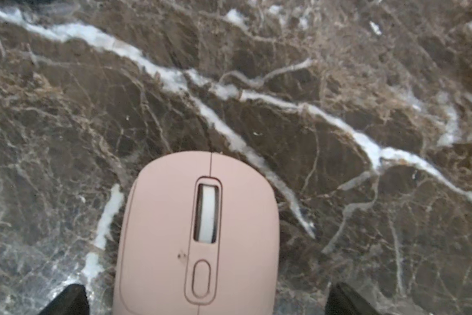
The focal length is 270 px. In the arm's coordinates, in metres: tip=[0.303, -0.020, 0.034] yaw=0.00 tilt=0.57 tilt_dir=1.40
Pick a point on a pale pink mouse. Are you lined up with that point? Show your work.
Pale pink mouse: pixel (199, 260)
Where the gripper would land: (205, 299)
Gap right in the image ≈ -0.003 m
Gap up in the image ≈ 0.014 m
Image right, in the arm's axes = (cos(yaw), sin(yaw)) = (cos(0.00), sin(0.00)) = (1.000, 0.000)
Image up, in the arm's axes = (-sin(yaw), cos(yaw)) = (0.000, 1.000)
Move = gap right × image right + gap up × image up = -0.003 × (1.000, 0.000) + 0.014 × (0.000, 1.000) = (-0.003, 0.014) m
Goal = tip + move = (0.303, -0.020) + (-0.003, 0.014) = (0.300, -0.006) m
Length of the move = √((-0.003)² + 0.014²) = 0.014 m
Lined up (within 0.02 m)? 0.014 < 0.02, so yes
